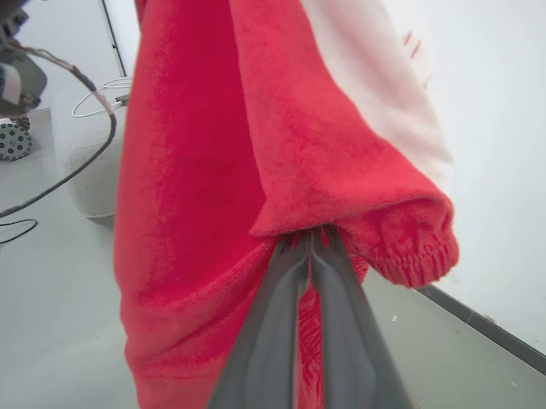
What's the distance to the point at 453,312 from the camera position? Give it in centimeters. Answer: 60.9 centimeters
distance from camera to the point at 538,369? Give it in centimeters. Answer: 47.1 centimeters
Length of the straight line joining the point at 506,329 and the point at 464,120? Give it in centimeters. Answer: 41.8 centimeters
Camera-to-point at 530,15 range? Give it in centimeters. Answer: 33.7 centimeters
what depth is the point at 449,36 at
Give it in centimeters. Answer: 44.1 centimeters
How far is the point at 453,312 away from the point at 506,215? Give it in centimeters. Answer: 28.3 centimeters
